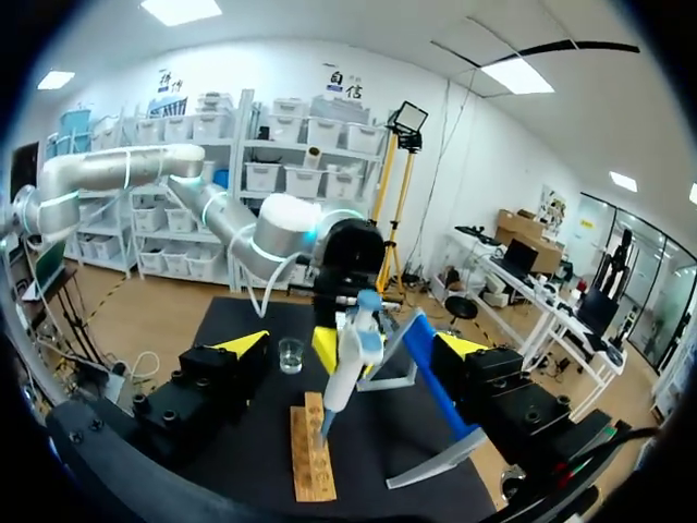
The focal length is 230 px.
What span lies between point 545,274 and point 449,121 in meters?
2.523

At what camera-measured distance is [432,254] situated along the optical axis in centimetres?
288.3

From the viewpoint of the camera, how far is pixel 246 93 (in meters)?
1.301

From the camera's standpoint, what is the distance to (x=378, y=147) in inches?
68.27

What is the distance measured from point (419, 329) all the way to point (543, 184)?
4.268m

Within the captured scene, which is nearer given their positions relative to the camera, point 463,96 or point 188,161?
point 188,161

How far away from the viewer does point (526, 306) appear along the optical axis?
2.700m

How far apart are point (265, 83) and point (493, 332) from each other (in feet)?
11.572

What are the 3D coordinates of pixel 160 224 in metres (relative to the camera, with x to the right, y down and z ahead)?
(-1.917, -0.303, 1.677)

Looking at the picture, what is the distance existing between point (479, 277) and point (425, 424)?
2690mm

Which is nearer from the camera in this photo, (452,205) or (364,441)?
(364,441)

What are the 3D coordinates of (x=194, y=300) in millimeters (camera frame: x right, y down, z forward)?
(-1446, 407, 1703)

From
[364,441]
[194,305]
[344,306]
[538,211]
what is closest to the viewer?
[344,306]

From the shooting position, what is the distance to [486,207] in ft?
9.094

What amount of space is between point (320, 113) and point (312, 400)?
2.306 metres

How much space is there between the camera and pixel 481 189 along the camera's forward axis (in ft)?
8.687

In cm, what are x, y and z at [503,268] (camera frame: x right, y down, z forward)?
(132.5, 11.6, 171.5)

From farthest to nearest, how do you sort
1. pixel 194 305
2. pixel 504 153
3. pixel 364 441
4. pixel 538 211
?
pixel 538 211 → pixel 504 153 → pixel 194 305 → pixel 364 441

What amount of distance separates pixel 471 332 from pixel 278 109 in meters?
2.717

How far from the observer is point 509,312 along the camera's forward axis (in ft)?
8.248

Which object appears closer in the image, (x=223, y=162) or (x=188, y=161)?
(x=188, y=161)

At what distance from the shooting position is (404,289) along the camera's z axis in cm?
268.8

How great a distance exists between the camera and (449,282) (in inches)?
74.57
